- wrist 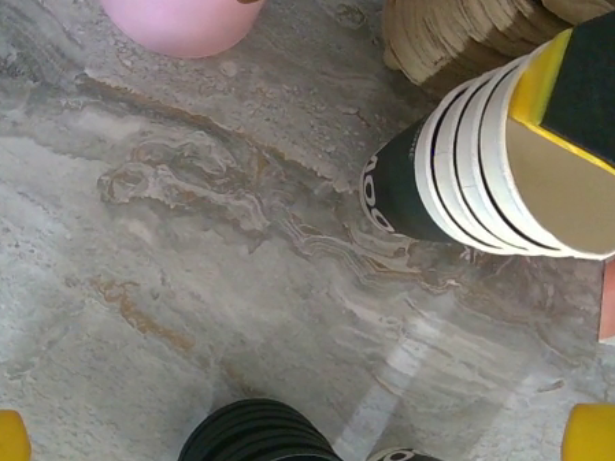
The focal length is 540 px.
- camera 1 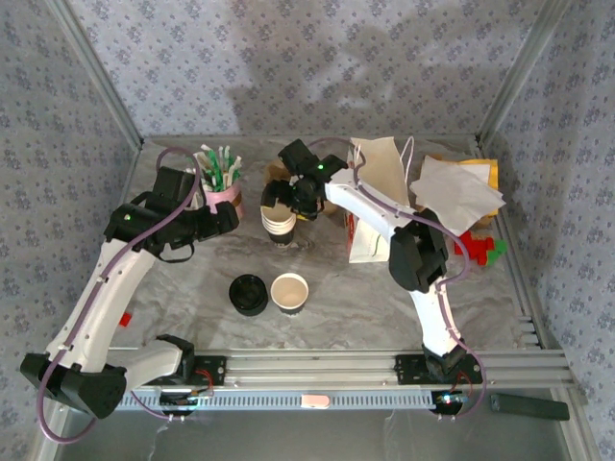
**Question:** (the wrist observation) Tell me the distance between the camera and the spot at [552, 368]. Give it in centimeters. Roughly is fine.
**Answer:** Close to 41 cm.

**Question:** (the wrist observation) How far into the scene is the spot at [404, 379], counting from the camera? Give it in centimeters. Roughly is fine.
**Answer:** About 37 cm from the camera.

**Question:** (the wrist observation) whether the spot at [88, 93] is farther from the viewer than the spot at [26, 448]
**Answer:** Yes

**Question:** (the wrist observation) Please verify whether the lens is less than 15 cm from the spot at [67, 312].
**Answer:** No

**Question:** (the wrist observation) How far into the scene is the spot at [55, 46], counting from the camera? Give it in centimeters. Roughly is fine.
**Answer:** Its depth is about 30 cm.

